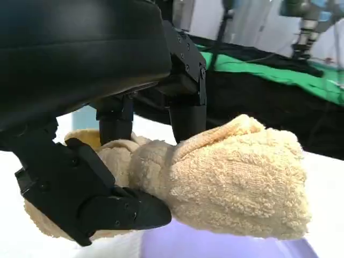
Prompt: What's the distance to the spot at pixel column 330, row 10 from the camera position? Answer in cm. Just the number.
Response: 100.0

Prompt: In the actual world, the spot at pixel column 235, row 65 is how far from the spot at pixel column 224, row 194? Answer in cm. Just the number.
Response: 76.7

Prompt: How much is the distance from the spot at pixel column 281, row 20 to the spot at pixel column 280, row 129? Answer in cm. Just the number.
Response: 123.4

Prompt: Report the depth value at the spot at pixel column 235, row 65. Answer in cm. Just the number.
Response: 79.5

Prompt: Guess how far the spot at pixel column 152, row 232 is from the lens. Answer in cm. Just the number.
Response: 24.5

Prompt: For the spot at pixel column 280, row 129 and the spot at pixel column 281, row 20, whose distance to the camera is larger?
Response: spot at pixel column 281, row 20

Prompt: am i right that the spot at pixel column 224, row 194 is further from camera than the spot at pixel column 242, row 29
(Y/N)
Response: N.

Prompt: Please determine how far apart the spot at pixel column 330, row 10 and the spot at pixel column 152, row 232 are. Answer in cm. Just the number.
Response: 128.3

